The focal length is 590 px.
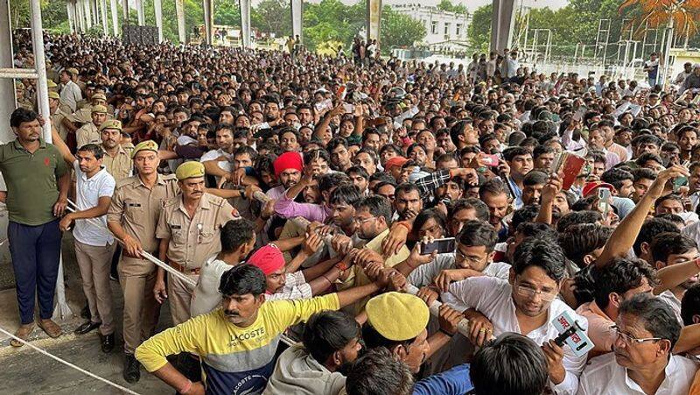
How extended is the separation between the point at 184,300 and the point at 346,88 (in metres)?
9.48

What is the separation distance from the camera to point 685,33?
33438 mm

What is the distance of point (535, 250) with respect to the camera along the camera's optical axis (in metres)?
2.51

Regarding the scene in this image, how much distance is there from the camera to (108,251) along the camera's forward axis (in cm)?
474

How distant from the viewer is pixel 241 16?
35000 mm

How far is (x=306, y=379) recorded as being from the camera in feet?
7.62

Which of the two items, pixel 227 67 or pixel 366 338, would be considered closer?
pixel 366 338

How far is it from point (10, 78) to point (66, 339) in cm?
235

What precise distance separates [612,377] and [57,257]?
166 inches

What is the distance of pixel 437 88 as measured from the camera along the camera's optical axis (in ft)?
48.7

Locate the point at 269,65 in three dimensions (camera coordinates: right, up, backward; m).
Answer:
(-3.06, 5.04, -22.48)

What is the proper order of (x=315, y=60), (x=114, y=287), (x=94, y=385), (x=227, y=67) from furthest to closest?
(x=315, y=60)
(x=227, y=67)
(x=114, y=287)
(x=94, y=385)

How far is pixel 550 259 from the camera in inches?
97.2

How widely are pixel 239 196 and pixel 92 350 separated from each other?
1687 millimetres

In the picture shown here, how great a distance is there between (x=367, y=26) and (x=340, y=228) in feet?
81.9

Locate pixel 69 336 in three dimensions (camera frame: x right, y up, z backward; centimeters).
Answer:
(-231, -115, -486)

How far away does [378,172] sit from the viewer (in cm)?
518

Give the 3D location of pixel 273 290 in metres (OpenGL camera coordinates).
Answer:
(-0.42, -0.50, -3.20)

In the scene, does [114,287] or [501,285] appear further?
[114,287]

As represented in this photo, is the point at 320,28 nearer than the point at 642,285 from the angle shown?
No

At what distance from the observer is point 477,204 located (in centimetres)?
365

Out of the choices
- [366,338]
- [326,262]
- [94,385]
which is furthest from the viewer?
[94,385]

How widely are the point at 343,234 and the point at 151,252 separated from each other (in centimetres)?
155
